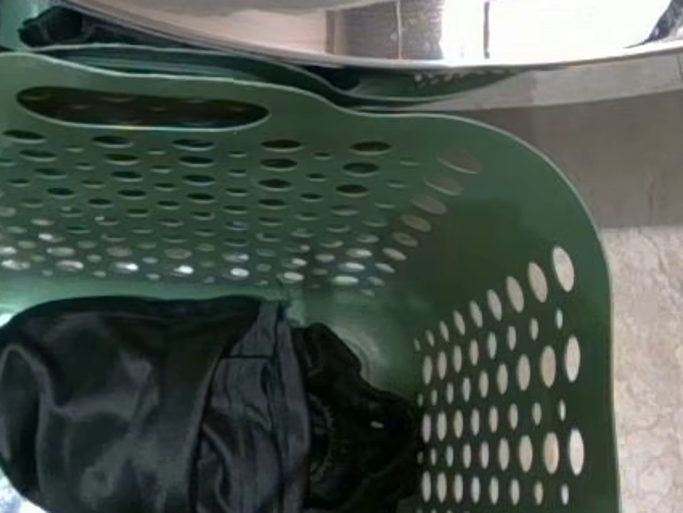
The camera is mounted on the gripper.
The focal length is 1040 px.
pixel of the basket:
(201, 417)
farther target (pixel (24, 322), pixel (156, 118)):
pixel (24, 322)
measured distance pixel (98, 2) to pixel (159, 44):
4 centimeters
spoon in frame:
no
